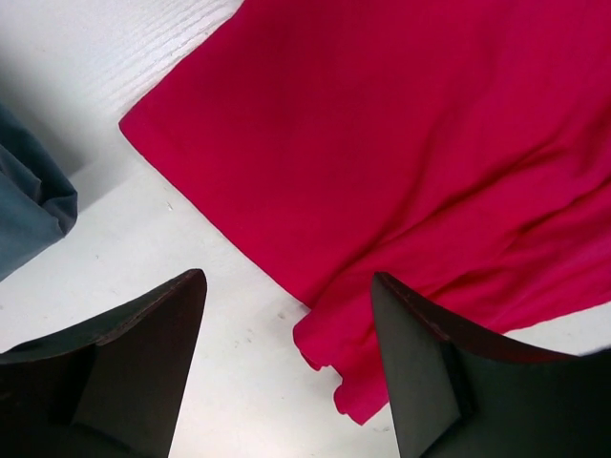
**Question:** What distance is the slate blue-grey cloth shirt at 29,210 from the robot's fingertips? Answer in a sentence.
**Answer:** The Euclidean distance from the gripper fingertips to the slate blue-grey cloth shirt at 29,210 is 4.9 inches.

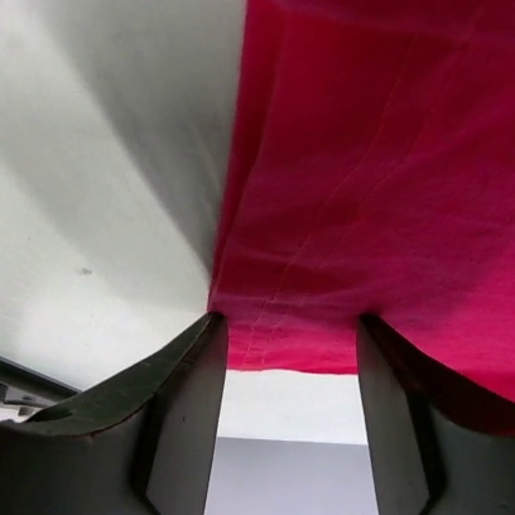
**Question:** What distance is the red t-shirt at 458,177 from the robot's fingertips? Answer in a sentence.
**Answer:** The Euclidean distance from the gripper fingertips to the red t-shirt at 458,177 is 3.2 inches.

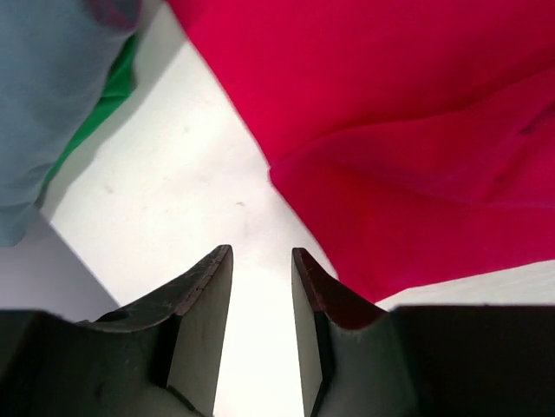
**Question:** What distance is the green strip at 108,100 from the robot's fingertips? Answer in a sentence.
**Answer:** The Euclidean distance from the gripper fingertips to the green strip at 108,100 is 4.9 inches.

